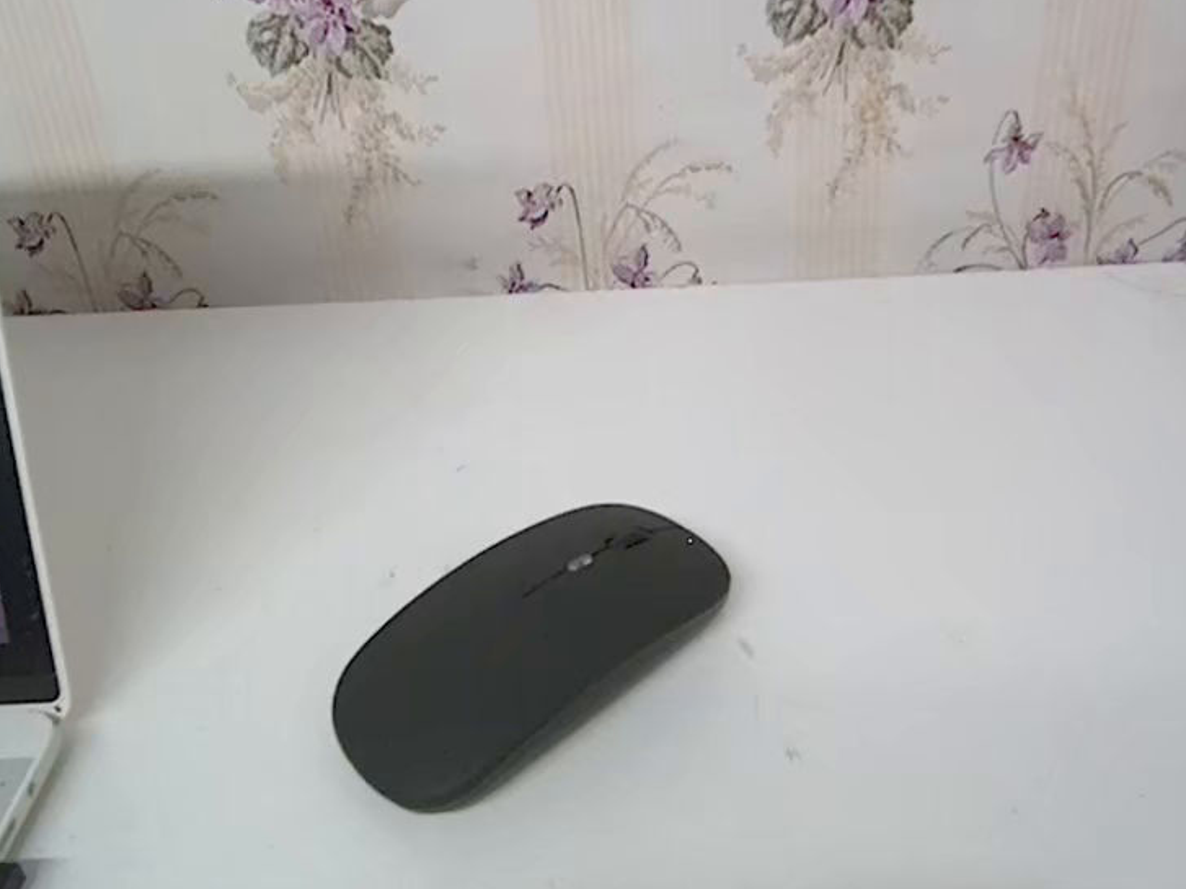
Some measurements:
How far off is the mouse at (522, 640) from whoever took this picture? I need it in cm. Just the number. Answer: 28.4
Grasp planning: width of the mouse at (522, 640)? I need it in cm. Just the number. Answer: 5.2
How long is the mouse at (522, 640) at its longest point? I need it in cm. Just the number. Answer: 10.7
